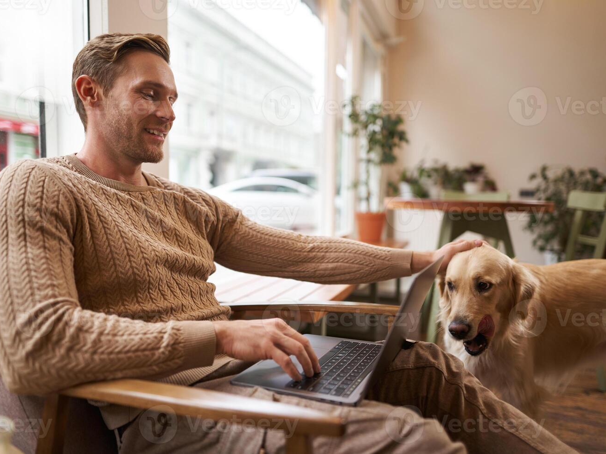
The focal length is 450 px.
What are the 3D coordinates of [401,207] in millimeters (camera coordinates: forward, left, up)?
(2430, -531, 103)

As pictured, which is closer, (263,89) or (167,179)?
(167,179)

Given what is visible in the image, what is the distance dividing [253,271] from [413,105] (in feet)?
15.1

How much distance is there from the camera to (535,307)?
151cm

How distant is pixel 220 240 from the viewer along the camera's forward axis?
1449 mm

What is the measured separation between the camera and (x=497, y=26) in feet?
16.9

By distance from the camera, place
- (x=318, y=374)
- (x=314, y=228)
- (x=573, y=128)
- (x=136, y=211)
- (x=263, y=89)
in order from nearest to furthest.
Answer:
(x=318, y=374), (x=136, y=211), (x=263, y=89), (x=314, y=228), (x=573, y=128)

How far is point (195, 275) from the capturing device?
1.24m

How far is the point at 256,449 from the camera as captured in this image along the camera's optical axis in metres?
0.82

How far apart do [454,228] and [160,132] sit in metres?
1.75

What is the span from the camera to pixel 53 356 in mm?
751

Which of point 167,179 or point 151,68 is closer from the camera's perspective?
point 151,68

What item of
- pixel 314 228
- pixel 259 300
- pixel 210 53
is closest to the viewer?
pixel 259 300

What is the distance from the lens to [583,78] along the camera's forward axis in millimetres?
4906

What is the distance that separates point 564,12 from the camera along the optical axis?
16.2 feet

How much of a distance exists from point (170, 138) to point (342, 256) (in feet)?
3.13

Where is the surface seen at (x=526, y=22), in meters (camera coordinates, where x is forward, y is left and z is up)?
(5.06, -2.51, 2.31)

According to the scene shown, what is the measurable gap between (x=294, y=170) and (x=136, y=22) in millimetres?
2084

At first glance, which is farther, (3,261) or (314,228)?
(314,228)

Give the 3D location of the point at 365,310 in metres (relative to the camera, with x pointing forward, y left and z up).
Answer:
(1.32, -0.18, -0.24)

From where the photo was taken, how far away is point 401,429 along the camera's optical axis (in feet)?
2.61

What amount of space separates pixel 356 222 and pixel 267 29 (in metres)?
1.78

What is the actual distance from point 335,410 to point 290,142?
281cm
